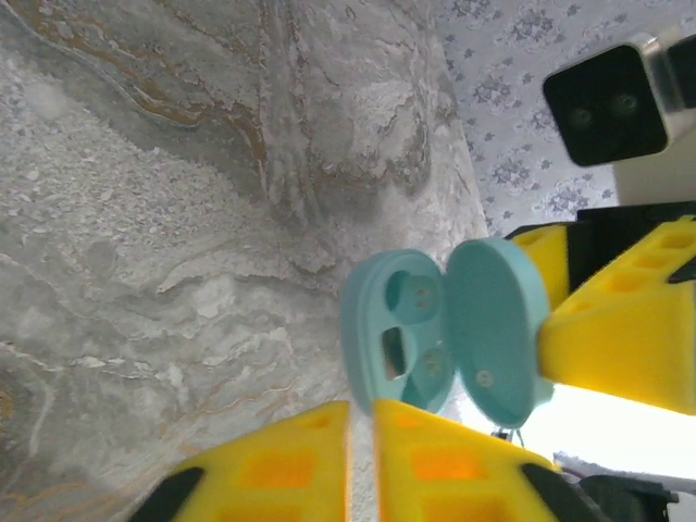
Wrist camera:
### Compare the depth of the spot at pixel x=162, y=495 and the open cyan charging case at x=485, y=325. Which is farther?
open cyan charging case at x=485, y=325

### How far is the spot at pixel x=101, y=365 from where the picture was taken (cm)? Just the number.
14.3

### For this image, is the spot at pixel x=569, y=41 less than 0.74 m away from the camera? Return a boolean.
True

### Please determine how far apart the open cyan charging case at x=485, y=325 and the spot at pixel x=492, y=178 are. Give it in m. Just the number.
0.535

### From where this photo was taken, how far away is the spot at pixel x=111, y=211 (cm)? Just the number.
15.3

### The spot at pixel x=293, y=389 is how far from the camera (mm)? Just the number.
218

